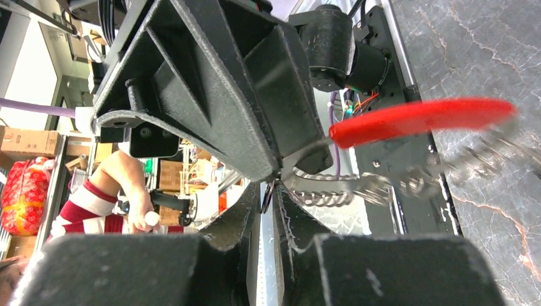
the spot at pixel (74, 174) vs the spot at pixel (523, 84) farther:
The spot at pixel (74, 174).
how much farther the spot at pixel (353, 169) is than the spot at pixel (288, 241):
13.7 in.
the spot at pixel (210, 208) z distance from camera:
36.8 in.
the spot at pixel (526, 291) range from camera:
9.0 in.
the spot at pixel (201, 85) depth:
4.5 in.
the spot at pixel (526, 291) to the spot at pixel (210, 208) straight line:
32.3 in.
